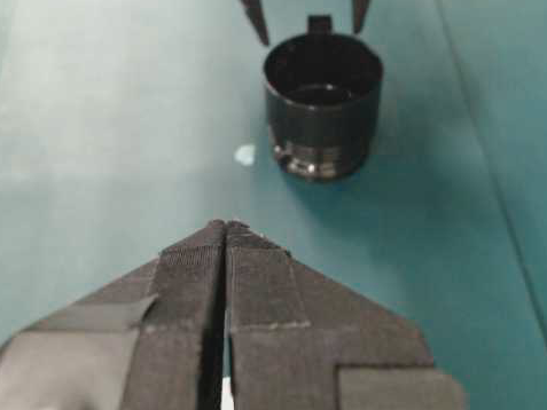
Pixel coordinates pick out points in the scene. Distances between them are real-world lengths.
distance from pixel (242,173) to pixel (365,115)?
Answer: Around 90 millimetres.
What depth does the camera see pixel (446,310) at?
Answer: Around 401 millimetres.
Estimate, in the real 3D scene, the distance from pixel (334,125) to pixel (303,239).
Answer: Around 69 millimetres.
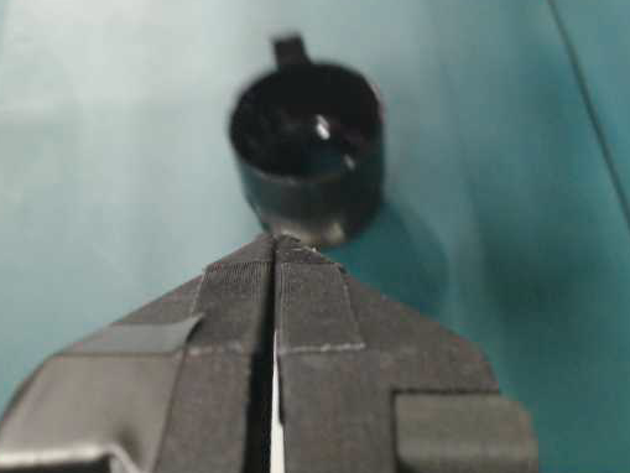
distance from pixel (64,62) to pixel (277,93)?
Answer: Around 162 millimetres.
What depth does the camera see pixel (8,8) at?
Answer: Around 500 millimetres.
Estimate, in the real 3D scene, the distance from pixel (8,8) to pixel (197,91).
Answer: Around 150 millimetres.
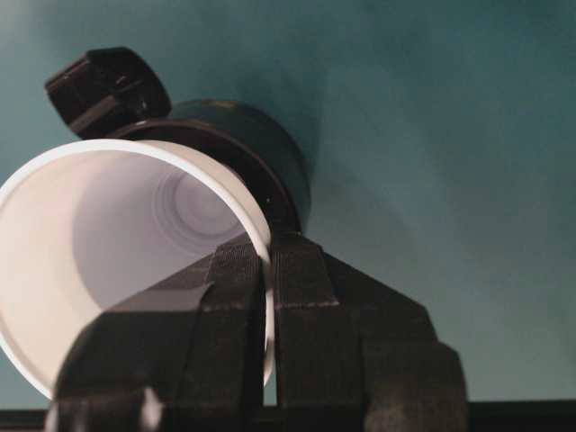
distance from pixel (528,268) to pixel (75,25)?
Answer: Around 197 millimetres.
What depth does the camera see pixel (343,171) at?
Answer: Around 226 millimetres.
Estimate, in the real 3D scene, the distance from pixel (288,105) to pixel (512,197).
Answer: Around 92 millimetres.
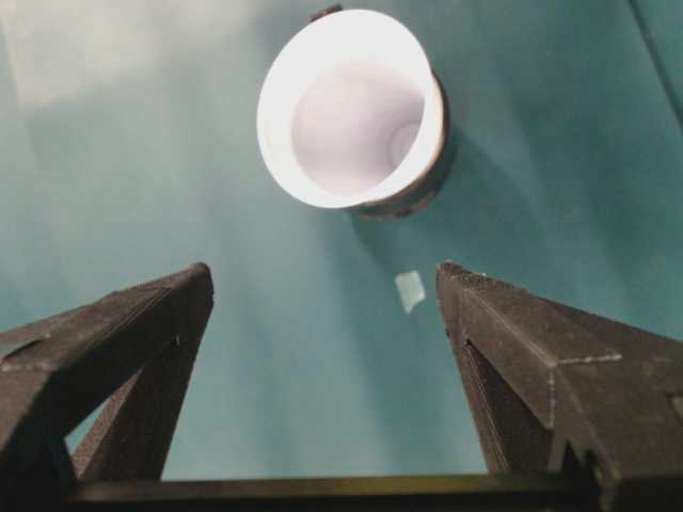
distance from pixel (167,341) to pixel (75,412)?
Answer: Around 37 millimetres.
What depth does the camera see pixel (614,301) at?
Answer: Around 329 millimetres.
Estimate, in the real 3D scene, the distance from pixel (212,117) to pixel (36,282).
Answer: Around 138 millimetres.
